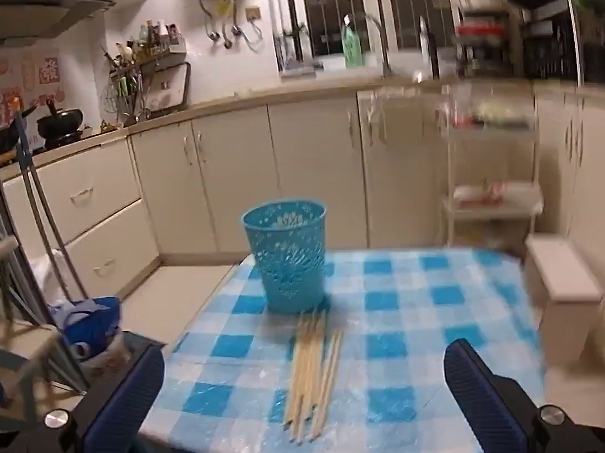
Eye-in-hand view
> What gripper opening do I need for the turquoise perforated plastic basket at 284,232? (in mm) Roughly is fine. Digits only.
108
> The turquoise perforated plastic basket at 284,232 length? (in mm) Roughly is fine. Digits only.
195
